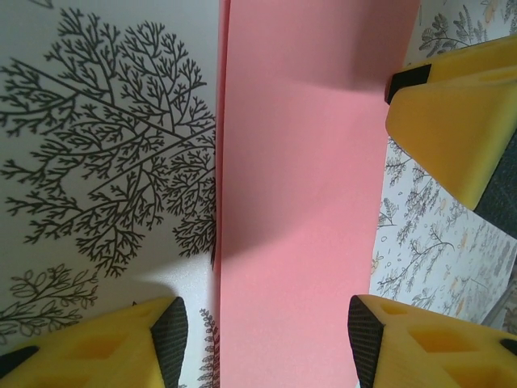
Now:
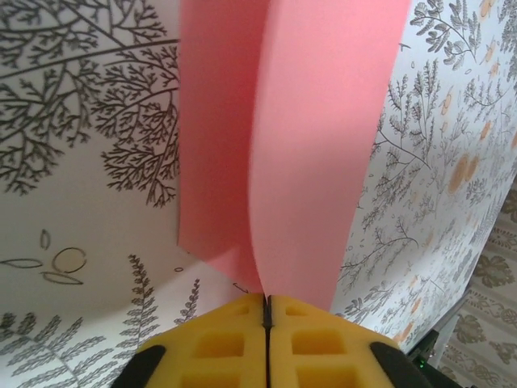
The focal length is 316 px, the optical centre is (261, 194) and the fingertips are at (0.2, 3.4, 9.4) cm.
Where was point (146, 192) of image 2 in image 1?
[210, 253]
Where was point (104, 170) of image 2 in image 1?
[176, 242]
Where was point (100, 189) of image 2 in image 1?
[174, 259]
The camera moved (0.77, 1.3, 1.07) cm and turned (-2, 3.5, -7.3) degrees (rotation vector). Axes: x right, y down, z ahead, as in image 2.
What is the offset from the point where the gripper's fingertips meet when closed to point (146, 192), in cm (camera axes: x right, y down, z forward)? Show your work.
Same point in image 1: (210, 253)
Lens distortion: small
Without the rotation = (210, 253) rotated by (2, -3.5, 7.3) degrees = (184, 234)
Shift in y = 234 − 192 = 42 px
Pixels from centre = 234 − 194 = 40 px
Depth = (focal length × move down − pixels from centre × move ahead) ÷ shift = (316 × 1.3 − 40 × 1.07) ÷ 42 = (410.8 − 42.8) ÷ 42 = 368 ÷ 42 = 8.8 cm
Right of the camera = (x − centre x) × depth ÷ focal length = (146 − 261) × 8.8 ÷ 316 = -3.2 cm
Down from the camera = (y − centre y) × depth ÷ focal length = (192 − 194) × 8.8 ÷ 316 = -0.1 cm
Offset = (right, down, depth) − fingertips = (-3.2, -0.1, 8.8) − (0.2, 3.4, 9.4) = (-3.4, -3.5, -0.6) cm
Between the fingers? no
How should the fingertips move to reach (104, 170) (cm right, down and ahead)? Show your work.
Same point in image 1: (176, 242)
Lens distortion: small
Without the rotation = (176, 242) rotated by (2, -3.5, 7.3) degrees = (151, 219)
Shift in y = 219 − 170 = 49 px
Pixels from centre = 219 − 194 = 25 px
Depth = (focal length × move down − pixels from centre × move ahead) ÷ shift = (316 × 1.3 − 25 × 1.07) ÷ 49 = (410.8 − 26.75) ÷ 49 = 384.05 ÷ 49 = 7.8 cm
Right of the camera = (x − centre x) × depth ÷ focal length = (104 − 261) × 7.8 ÷ 316 = -3.9 cm
Down from the camera = (y − centre y) × depth ÷ focal length = (170 − 194) × 7.8 ÷ 316 = -0.6 cm
Offset = (right, down, depth) − fingertips = (-3.9, -0.6, 7.8) − (0.2, 3.4, 9.4) = (-4.1, -4.0, -1.6) cm
Between the fingers? no
